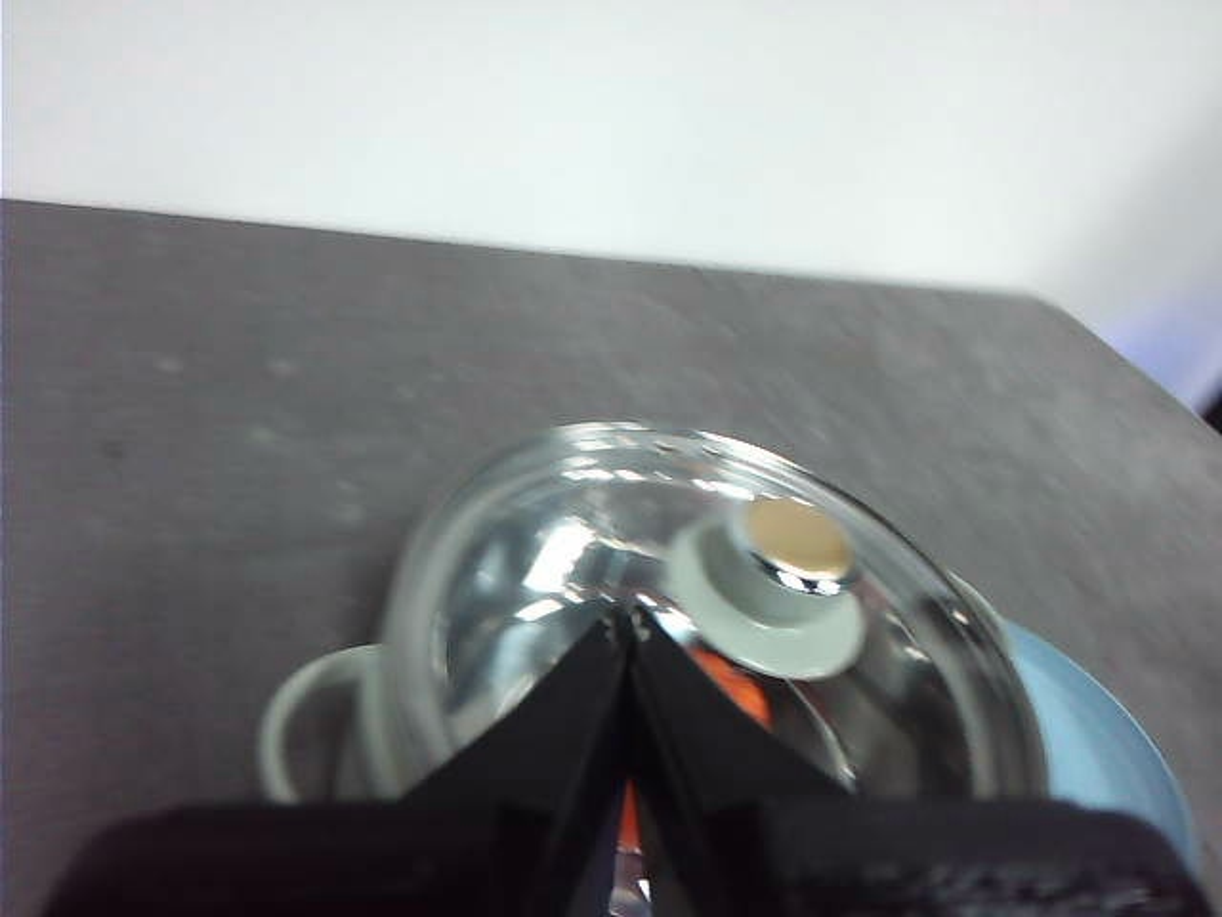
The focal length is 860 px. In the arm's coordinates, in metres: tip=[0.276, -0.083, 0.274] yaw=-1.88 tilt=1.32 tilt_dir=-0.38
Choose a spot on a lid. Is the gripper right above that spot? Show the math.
Lid: pixel (688, 612)
Going straight down, the gripper lands: below the picture
Offset right in the picture ~ 0.047 m
Offset up in the picture ~ 0.105 m
Picture right, in the arm's axes = (cos(yaw), sin(yaw)) = (cos(-1.88), sin(-1.88)) = (-0.304, -0.953)
Picture up, in the arm's axes = (-sin(yaw), cos(yaw)) = (0.953, -0.304)
Move = offset right * picture right + offset up * picture up = 0.047 * (-0.304, -0.953) + 0.105 * (0.953, -0.304) = (0.086, -0.077) m
Goal = tip + move = (0.276, -0.083) + (0.086, -0.077) = (0.362, -0.160) m
Distance to move = sqrt(0.086**2 + (-0.077)**2) = 0.115 m
Lined up (within 0.02 m)? 0.115 >= 0.02, so no
